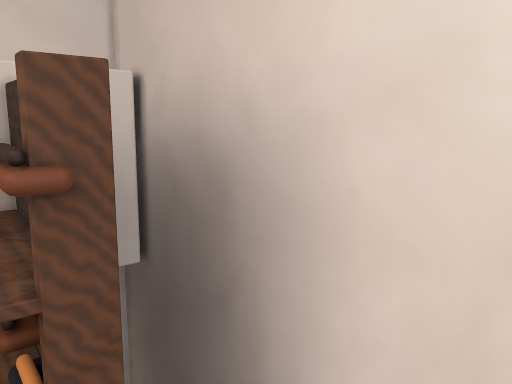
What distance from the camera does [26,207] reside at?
4.069 ft

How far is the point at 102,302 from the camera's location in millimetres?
786

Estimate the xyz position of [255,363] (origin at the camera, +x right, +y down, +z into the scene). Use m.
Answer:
(-0.001, 0.495, 1.187)

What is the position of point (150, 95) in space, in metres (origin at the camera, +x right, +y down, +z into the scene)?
(-0.396, -0.362, 1.542)

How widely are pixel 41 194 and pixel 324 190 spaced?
55.7 cm

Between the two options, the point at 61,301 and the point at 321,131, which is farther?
the point at 321,131

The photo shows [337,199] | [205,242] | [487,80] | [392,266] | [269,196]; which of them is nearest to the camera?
[487,80]

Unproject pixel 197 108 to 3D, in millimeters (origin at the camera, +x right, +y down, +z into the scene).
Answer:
(-184, -262, 1291)

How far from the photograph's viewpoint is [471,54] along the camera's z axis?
0.641m

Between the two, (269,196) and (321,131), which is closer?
(321,131)

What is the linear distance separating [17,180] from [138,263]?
122.3 cm

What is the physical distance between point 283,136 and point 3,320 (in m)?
0.676

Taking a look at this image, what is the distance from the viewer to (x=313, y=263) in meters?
0.960

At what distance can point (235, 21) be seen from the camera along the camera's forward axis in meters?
1.095

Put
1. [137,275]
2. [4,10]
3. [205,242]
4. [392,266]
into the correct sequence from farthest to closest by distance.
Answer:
[137,275]
[4,10]
[205,242]
[392,266]

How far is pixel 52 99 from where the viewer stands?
2.231 ft

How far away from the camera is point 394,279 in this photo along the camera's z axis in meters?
0.793

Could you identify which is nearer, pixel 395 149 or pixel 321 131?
pixel 395 149

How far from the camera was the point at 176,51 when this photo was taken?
4.450 feet

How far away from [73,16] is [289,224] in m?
1.302

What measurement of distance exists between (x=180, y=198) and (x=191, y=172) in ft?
0.421

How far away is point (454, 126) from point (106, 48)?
1.529m

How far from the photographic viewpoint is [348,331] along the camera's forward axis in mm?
898
